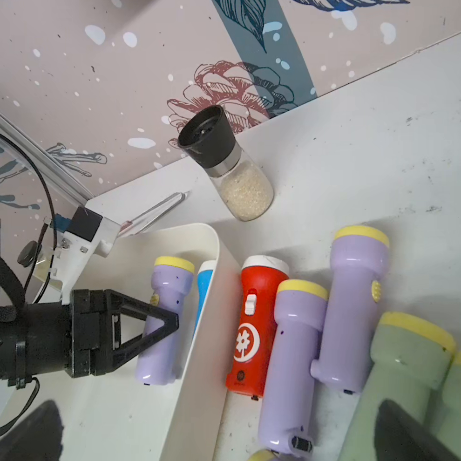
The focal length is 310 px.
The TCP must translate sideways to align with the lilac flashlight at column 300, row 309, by 65 mm right.
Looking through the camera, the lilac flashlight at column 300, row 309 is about 256 mm away.
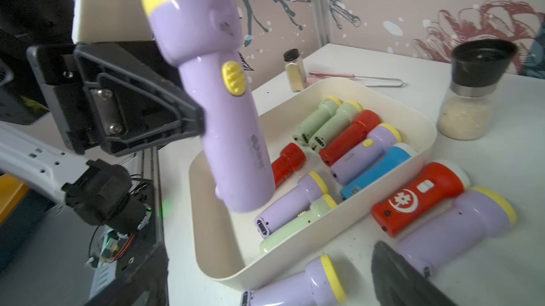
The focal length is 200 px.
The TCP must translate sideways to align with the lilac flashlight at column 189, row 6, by 37 mm left.
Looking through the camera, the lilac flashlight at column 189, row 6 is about 91 mm away.
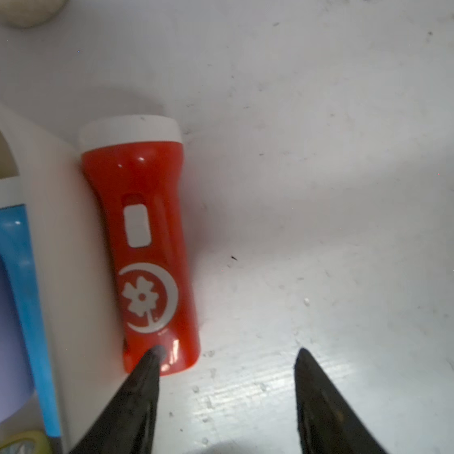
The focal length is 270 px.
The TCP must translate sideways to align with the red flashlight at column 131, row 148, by 40 mm left.
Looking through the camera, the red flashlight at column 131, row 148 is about 115 mm away.
